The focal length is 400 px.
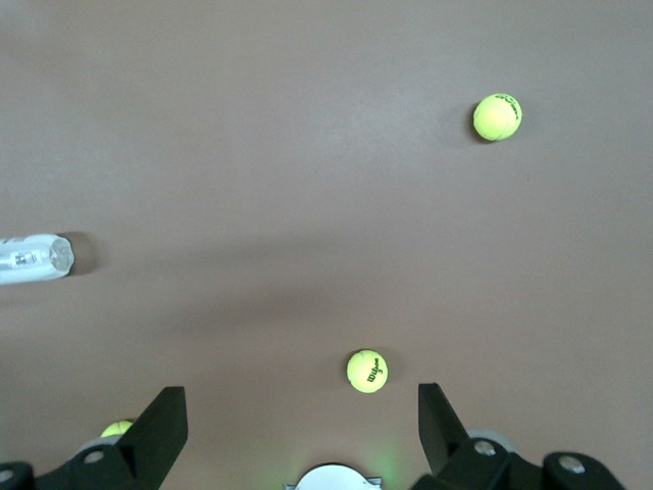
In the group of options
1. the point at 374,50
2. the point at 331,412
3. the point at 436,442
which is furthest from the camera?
the point at 331,412

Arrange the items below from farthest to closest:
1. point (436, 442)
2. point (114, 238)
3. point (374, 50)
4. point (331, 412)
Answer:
1. point (331, 412)
2. point (114, 238)
3. point (374, 50)
4. point (436, 442)

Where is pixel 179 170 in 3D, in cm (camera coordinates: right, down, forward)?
(-24.6, -12.4, 64.6)

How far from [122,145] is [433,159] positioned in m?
0.505

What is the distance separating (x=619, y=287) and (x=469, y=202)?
30.2 centimetres

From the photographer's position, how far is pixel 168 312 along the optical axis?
27.31 inches

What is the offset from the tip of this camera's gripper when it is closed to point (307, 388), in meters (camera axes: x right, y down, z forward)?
(-0.028, 0.197, 0.551)

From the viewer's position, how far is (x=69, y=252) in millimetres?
667

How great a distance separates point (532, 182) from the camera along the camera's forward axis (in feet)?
2.093

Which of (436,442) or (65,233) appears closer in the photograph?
(436,442)

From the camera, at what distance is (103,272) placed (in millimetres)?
682

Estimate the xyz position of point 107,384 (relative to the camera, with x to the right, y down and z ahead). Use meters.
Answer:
(-0.408, 0.254, 0.722)

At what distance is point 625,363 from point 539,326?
0.175 m

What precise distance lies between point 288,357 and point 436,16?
23.84 inches

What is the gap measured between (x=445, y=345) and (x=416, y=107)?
406mm

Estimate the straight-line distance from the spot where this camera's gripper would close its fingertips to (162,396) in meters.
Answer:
0.061

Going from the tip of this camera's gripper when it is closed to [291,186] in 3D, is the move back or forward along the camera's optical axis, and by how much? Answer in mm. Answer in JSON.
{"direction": "forward", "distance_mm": 484}

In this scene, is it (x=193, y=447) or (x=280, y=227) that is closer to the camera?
(x=280, y=227)

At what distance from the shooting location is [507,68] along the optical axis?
1.988 ft

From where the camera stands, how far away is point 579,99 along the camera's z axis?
612 mm

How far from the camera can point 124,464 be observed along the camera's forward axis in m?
0.103

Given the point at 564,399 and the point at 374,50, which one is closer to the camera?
the point at 374,50

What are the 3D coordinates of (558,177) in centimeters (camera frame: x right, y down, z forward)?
(37.2, -11.3, 63.5)

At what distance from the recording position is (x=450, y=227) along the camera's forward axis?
0.655 meters

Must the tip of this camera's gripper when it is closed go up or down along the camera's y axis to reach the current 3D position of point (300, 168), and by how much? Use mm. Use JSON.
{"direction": "up", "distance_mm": 186}

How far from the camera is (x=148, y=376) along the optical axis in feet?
2.354

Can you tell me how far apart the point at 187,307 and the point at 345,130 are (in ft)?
1.332
